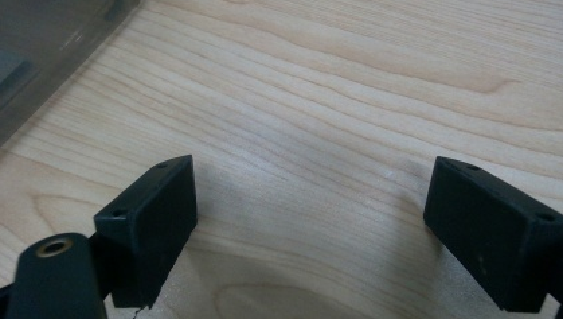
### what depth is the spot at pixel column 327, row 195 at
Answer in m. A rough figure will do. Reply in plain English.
Around 0.10 metres.

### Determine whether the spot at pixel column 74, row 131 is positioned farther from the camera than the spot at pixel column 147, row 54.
No

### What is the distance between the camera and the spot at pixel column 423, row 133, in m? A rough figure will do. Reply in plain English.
0.12 metres.

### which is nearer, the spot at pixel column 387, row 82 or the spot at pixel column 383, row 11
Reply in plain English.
Going with the spot at pixel column 387, row 82.

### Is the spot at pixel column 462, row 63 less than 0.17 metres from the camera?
Yes

